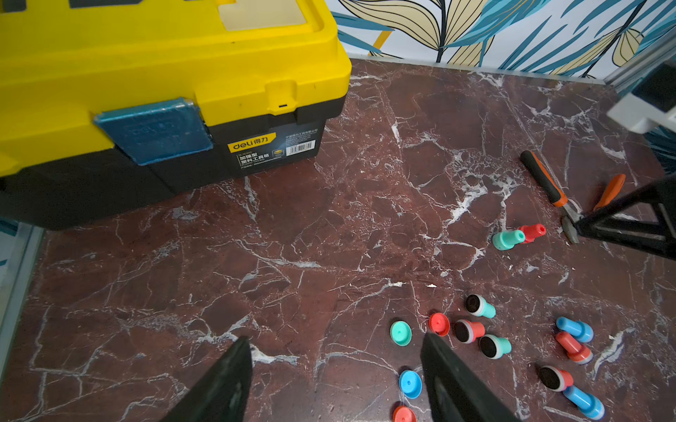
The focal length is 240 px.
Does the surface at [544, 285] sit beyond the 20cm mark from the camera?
yep
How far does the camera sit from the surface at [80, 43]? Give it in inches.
Depth: 6.3in.
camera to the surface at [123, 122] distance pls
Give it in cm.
Somewhere near 17.4cm.
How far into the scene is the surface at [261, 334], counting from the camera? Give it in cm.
27.8cm from the camera.
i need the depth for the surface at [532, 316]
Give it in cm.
The camera is 35.2cm from the surface at [532, 316].
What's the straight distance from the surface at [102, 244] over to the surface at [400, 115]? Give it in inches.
About 18.5in apart.
